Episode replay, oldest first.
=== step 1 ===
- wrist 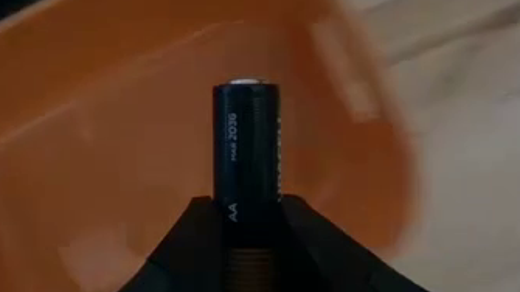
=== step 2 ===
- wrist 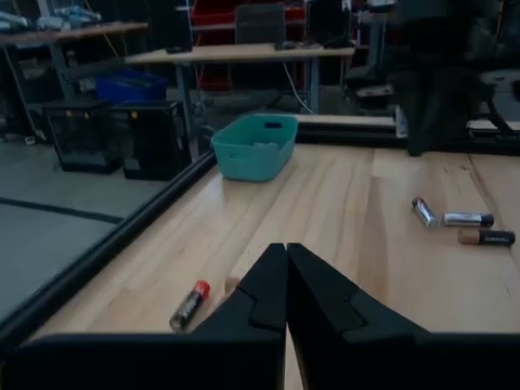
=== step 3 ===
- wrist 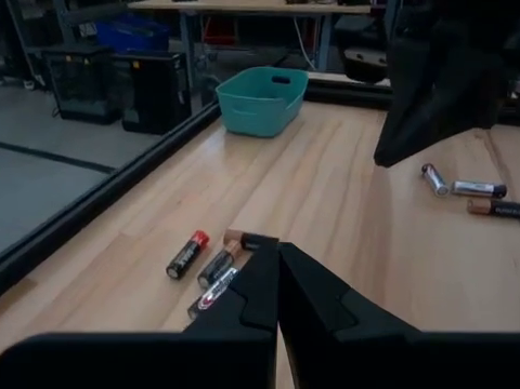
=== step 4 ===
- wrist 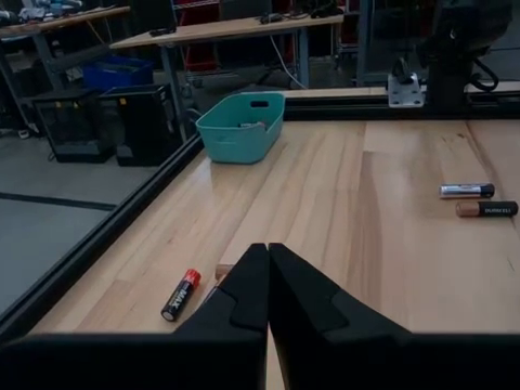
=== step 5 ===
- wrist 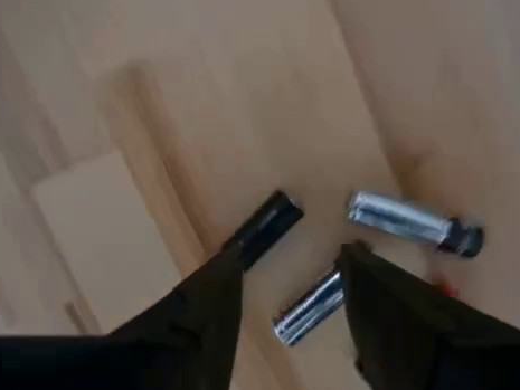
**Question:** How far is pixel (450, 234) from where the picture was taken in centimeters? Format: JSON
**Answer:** {"value_cm": 12.7}

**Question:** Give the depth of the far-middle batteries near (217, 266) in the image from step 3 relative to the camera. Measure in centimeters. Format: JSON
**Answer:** {"value_cm": 27.4}

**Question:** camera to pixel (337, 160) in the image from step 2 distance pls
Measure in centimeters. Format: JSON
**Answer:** {"value_cm": 57.0}

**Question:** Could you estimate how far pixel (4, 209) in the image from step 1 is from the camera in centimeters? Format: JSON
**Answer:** {"value_cm": 18.9}

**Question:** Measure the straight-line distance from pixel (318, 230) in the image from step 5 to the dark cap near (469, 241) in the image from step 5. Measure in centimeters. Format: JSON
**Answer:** {"value_cm": 5.3}

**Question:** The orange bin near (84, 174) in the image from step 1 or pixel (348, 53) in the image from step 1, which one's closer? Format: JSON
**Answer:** {"value": "pixel (348, 53) in the image from step 1"}

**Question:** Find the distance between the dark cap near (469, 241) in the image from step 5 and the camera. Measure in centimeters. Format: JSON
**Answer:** {"value_cm": 12.7}

